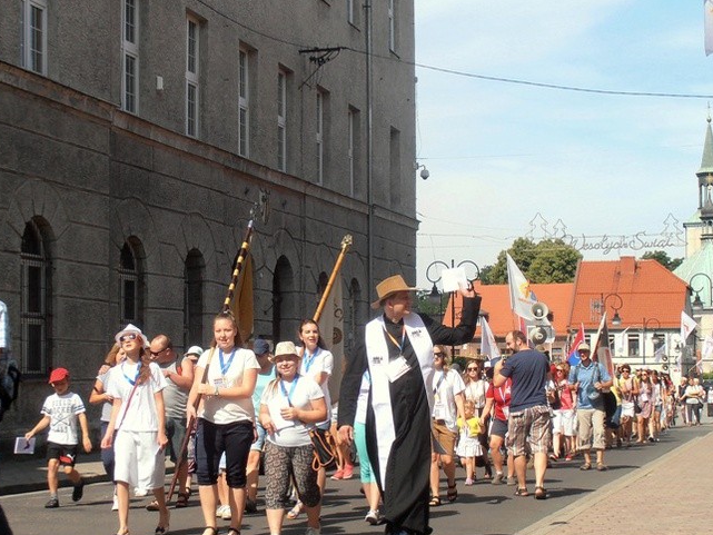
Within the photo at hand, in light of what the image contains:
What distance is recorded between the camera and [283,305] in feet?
105

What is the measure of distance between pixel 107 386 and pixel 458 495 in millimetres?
5576

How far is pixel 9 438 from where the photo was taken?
19392 mm

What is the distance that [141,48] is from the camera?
2460 centimetres

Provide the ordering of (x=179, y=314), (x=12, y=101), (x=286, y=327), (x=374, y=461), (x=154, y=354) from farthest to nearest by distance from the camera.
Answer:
1. (x=286, y=327)
2. (x=179, y=314)
3. (x=12, y=101)
4. (x=154, y=354)
5. (x=374, y=461)

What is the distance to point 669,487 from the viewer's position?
666 inches

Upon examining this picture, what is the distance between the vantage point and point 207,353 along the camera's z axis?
11404 millimetres

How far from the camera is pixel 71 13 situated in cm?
2159

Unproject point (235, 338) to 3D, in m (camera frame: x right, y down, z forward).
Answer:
(-0.98, 0.57, 11.41)

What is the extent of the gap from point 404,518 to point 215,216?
17.7 metres

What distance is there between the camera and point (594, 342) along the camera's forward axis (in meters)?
24.2

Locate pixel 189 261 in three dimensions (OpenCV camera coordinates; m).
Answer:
(-3.17, -0.11, 26.90)

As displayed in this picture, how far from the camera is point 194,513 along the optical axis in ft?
46.1

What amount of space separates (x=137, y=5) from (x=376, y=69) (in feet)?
47.9

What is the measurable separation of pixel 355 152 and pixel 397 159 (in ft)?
12.5

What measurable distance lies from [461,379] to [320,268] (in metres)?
17.4

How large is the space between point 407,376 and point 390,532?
1.14 m

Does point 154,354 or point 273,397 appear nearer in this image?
point 273,397

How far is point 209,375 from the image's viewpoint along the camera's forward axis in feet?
37.1

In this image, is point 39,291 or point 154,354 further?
point 39,291

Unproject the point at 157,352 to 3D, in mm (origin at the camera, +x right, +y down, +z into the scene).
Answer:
(-2088, 887, 14855)

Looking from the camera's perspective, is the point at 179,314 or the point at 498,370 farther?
the point at 179,314

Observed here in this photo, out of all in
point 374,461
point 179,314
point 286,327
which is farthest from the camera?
point 286,327
